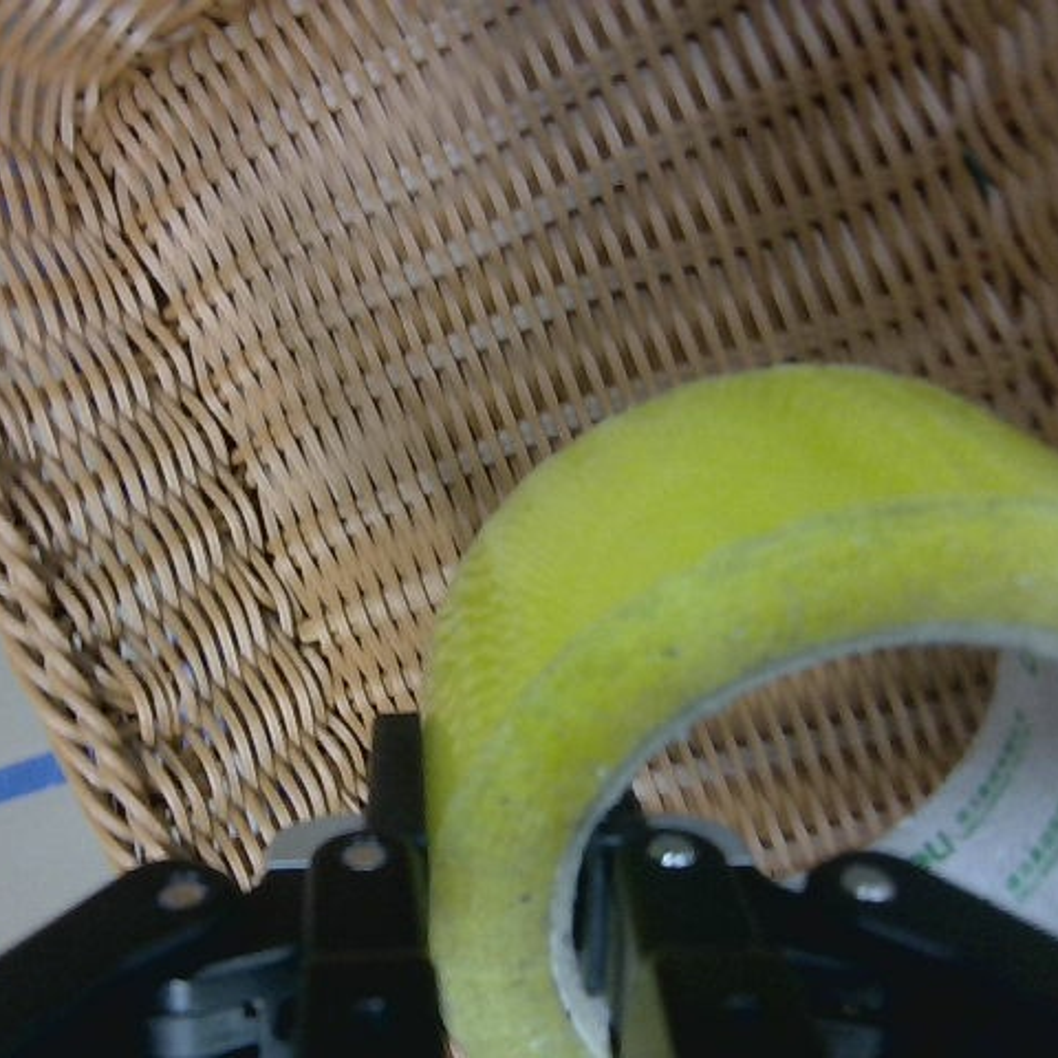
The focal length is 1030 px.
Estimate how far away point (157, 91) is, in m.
0.241
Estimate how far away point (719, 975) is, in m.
0.084
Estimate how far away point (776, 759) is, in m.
0.245
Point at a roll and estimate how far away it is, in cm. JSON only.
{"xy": [754, 527], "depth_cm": 10.7}
